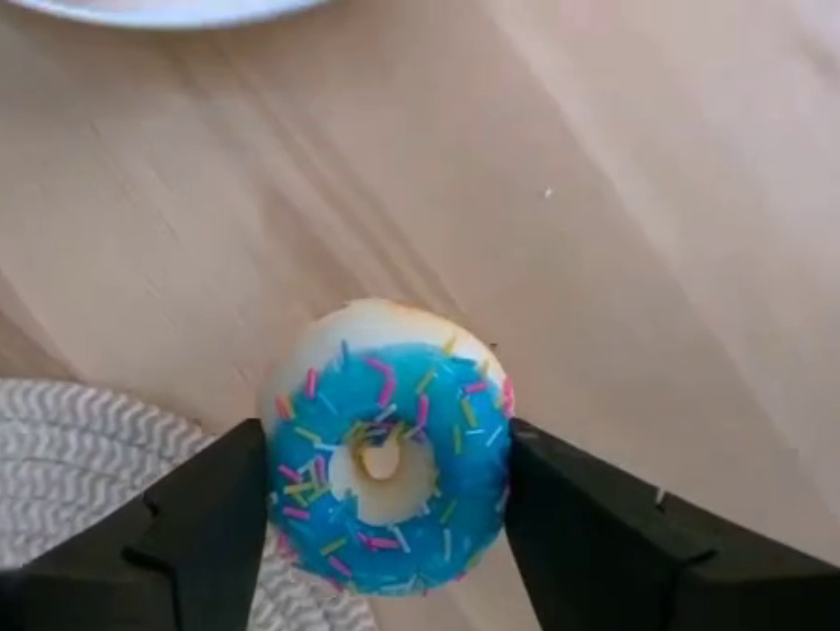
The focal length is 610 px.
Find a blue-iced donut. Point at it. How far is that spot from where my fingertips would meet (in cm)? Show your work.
Where the fingertips would meet: at (391, 442), depth ≈ 10.9 cm
Blue-iced donut: at (385, 404), depth ≈ 9.6 cm
Ahead = object depth - fingertip depth = 9.6 - 10.9 = -1.3 cm
Right of the fingertips ≈ -0.2 cm
Down from the fingertips ≈ -0.8 cm
Distance = √(ahead² + right² + down²) = √((-1.3)² + (-0.2)² + (-0.8)²) = 1.5 cm
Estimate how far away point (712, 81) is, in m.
0.142
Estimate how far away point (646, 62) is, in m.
0.142
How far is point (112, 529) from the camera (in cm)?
6.6
